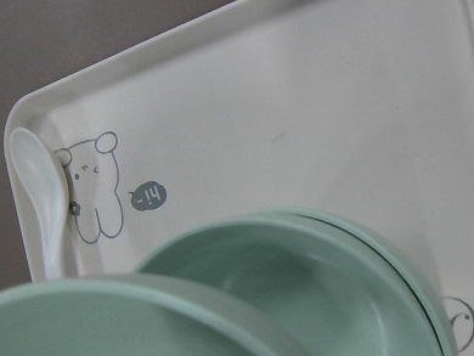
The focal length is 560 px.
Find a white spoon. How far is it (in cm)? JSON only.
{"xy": [38, 169], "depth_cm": 34.7}
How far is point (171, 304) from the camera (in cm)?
16.8
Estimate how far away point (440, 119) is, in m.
0.24
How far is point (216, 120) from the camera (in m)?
0.30
